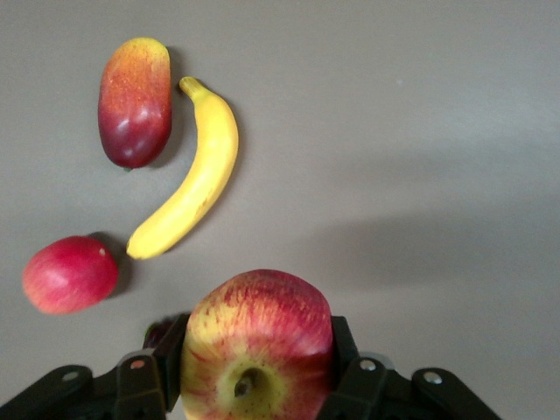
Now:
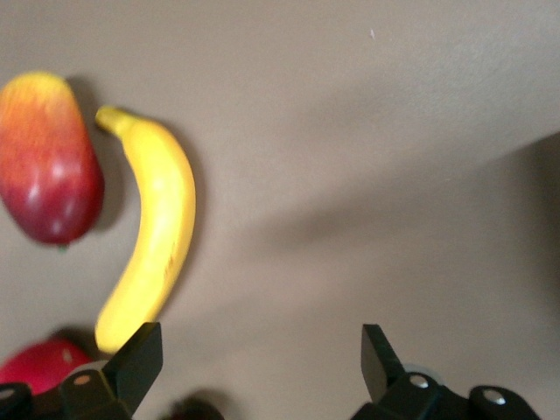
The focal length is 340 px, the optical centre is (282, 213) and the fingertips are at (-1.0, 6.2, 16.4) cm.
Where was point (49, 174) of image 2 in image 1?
[140, 113]
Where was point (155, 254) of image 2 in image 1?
[195, 193]
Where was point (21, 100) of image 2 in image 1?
[138, 55]
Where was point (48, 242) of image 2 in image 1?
[118, 163]
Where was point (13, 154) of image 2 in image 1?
[120, 91]
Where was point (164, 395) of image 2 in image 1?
[162, 309]
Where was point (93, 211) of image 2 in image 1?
[156, 149]
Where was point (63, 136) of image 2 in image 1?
[157, 89]
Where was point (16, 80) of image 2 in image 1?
[137, 40]
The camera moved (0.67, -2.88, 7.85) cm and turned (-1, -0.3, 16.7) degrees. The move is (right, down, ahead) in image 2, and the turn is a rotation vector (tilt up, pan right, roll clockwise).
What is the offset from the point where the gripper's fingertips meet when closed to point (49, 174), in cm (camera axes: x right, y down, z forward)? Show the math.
In image 1: (140, 113)
Lens distortion: small
With the camera's turn undone = (140, 113) rotated by (1, 0.3, -16.7) degrees = (118, 152)
Disparity in x = 118 - 49 = 69 px
Pixels from centre = 118 - 282 = -164 px
Depth = (focal length * move right - pixels from centre * move ahead) / disparity = (340 * 0.67 - (-164) * 7.85) / 69 = (227.8 - (-1287.4)) / 69 = 1515.2 / 69 = 22.0 cm
Right of the camera ≈ -15.3 cm
Down from the camera ≈ -2.6 cm
From the fingertips = (right, down, depth) - fingertips = (-15.3, -2.6, 22.0) - (-1.0, 6.2, 16.4) = (-14.3, -8.8, 5.6) cm
Would the fingertips close on that exact spot? no
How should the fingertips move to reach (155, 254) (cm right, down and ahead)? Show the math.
In image 1: (195, 193)
Lens distortion: small
With the camera's turn undone = (195, 193) rotated by (1, 0.3, -16.7) degrees = (194, 213)
Disparity in y = 213 - 254 = -41 px
Pixels from centre = 213 - 213 = 0 px
Depth = (focal length * move down - pixels from centre * move ahead) / disparity = (340 * (-2.88) - 0 * 7.85) / (-41) = (-979.2 - 0) / (-41) = -979.2 / (-41) = 23.9 cm
Right of the camera = (x - centre x) * depth / focal length = (155 - 282) * 23.9 / 340 = -8.9 cm
Down from the camera = (y - centre y) * depth / focal length = (254 - 213) * 23.9 / 340 = 2.9 cm
From the fingertips = (right, down, depth) - fingertips = (-8.9, 2.9, 23.9) - (-1.0, 6.2, 16.4) = (-7.9, -3.3, 7.5) cm
Would the fingertips close on that exact spot? no
